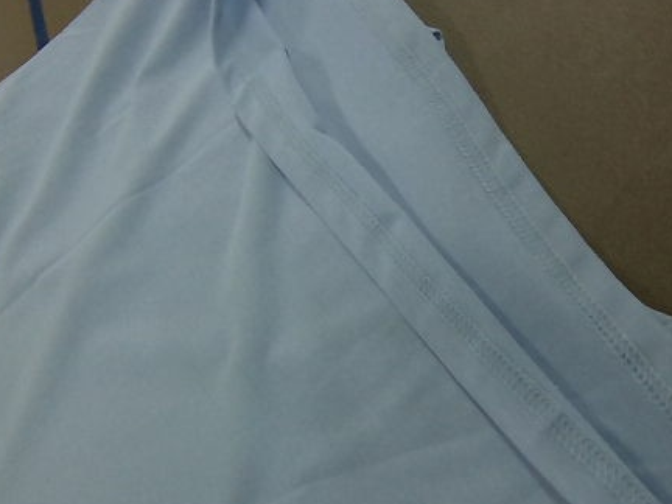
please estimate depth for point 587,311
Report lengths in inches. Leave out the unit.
10.0
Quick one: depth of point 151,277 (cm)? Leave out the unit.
35.9
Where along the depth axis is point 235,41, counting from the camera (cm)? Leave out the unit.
37.5
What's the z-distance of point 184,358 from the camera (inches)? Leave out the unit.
13.2
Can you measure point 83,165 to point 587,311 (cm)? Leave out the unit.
28.6
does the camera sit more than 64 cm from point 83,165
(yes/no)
No
